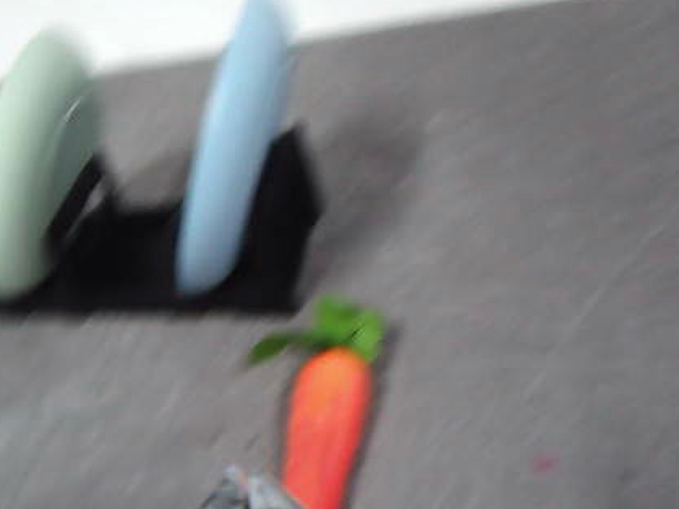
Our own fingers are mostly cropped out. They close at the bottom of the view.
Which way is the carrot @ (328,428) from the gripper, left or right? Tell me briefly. Right, no doubt.
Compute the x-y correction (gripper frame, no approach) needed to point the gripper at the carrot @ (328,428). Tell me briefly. Shift 4.3 cm right and 10.4 cm down.
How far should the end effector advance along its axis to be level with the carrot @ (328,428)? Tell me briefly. Around 22.9 cm forward.
